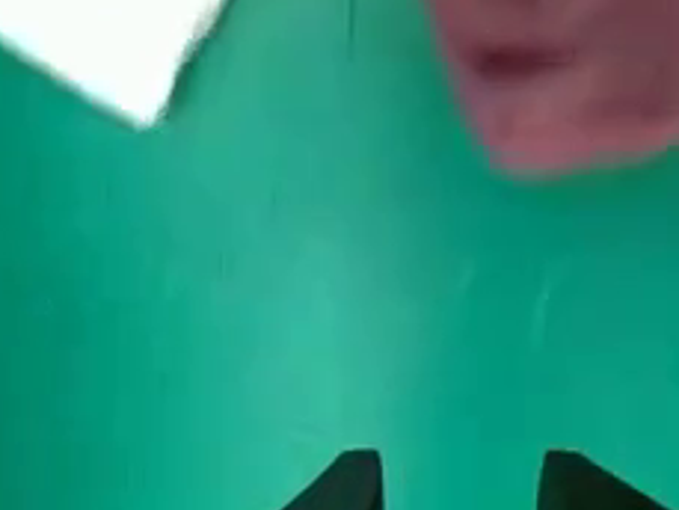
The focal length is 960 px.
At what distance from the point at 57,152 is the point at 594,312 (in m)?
0.120

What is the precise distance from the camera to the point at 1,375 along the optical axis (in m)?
0.227

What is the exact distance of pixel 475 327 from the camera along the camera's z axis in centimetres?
20.8

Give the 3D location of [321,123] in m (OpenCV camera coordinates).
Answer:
(-0.004, -0.027, 0.200)

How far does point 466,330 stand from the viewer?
0.684ft

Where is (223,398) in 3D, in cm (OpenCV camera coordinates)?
(-2.7, 3.3, 22.1)

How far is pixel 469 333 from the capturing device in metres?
0.209

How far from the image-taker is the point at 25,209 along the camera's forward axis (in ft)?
0.702

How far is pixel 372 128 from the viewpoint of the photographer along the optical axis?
19.9cm

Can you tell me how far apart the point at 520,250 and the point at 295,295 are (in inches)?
1.95

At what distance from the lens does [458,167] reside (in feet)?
0.653

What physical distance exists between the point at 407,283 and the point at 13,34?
95 mm

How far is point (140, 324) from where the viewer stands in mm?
218

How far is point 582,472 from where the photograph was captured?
0.094 m

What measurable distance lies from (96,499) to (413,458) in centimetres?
7.9

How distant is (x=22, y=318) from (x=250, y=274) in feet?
0.184

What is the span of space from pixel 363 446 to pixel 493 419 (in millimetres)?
31

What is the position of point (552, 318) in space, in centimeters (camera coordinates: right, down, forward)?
(4.6, 1.4, 20.5)
